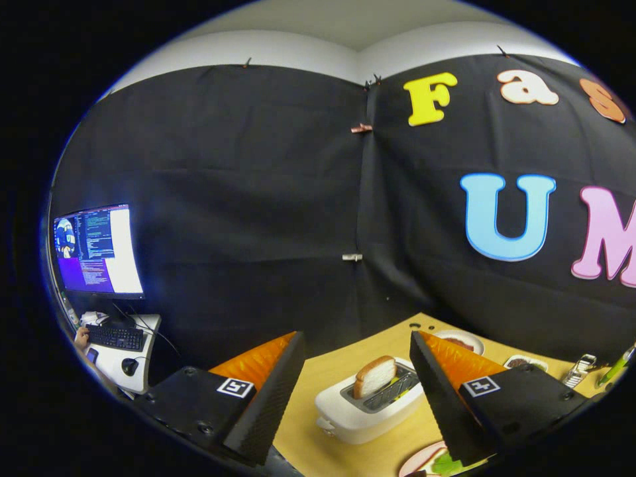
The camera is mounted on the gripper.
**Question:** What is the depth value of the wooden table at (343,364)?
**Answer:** about 0.521 meters

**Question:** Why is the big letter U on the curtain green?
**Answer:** It isn't green; it's blue.

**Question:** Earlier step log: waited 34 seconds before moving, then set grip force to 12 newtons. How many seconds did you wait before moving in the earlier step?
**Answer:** 34 seconds

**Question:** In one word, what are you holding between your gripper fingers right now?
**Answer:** Nothing

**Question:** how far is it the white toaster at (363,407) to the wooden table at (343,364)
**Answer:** about 0.316 meters

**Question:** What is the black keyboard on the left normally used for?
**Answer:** It is used for typing text and commands into a computer.

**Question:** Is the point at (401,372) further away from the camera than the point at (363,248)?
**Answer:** no

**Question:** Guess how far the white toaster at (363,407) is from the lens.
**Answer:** about 0.226 meters

